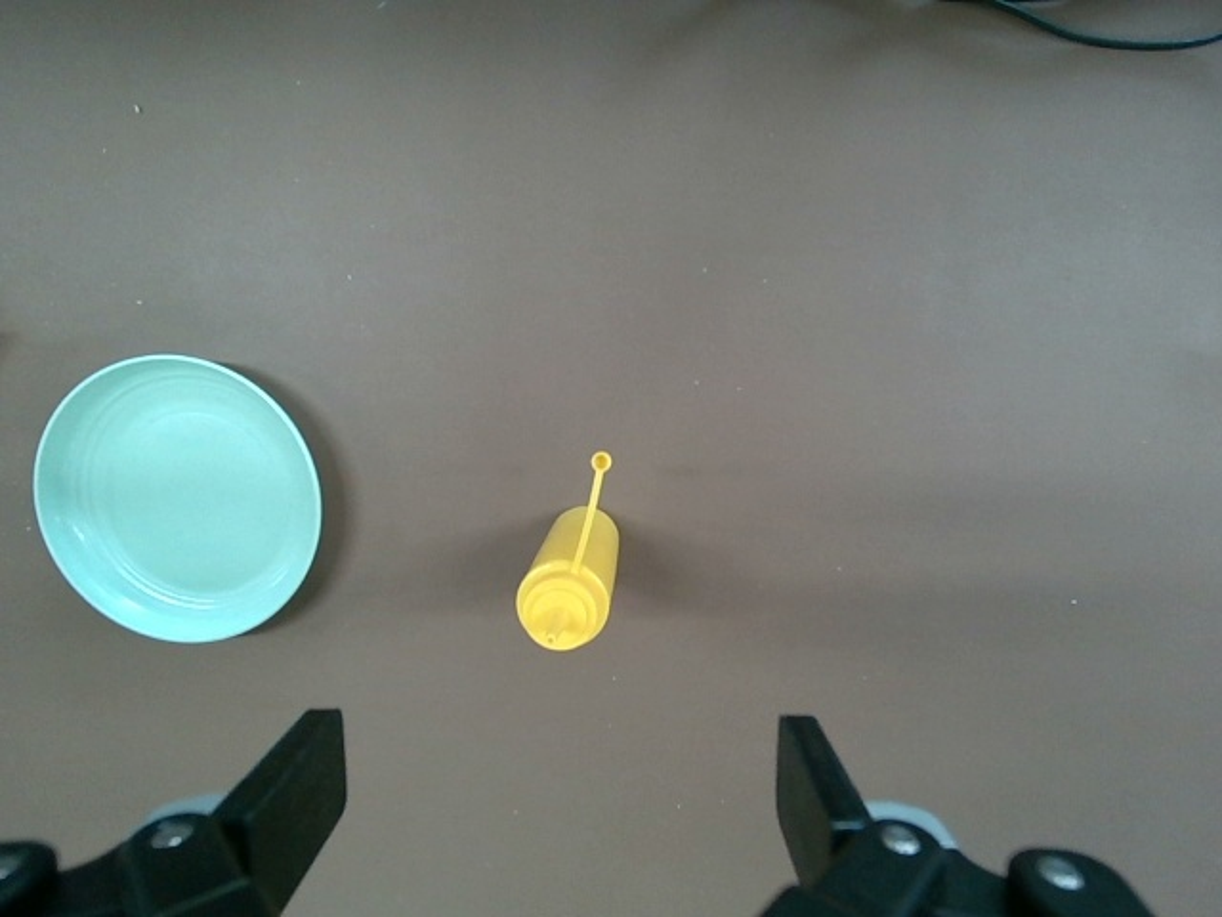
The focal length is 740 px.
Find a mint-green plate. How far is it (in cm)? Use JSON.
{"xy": [176, 478], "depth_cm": 51.4}
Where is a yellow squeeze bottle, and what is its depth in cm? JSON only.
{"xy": [566, 587], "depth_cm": 36.6}
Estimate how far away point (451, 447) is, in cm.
50.9
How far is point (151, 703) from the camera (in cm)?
54.6
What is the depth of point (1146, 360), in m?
0.483
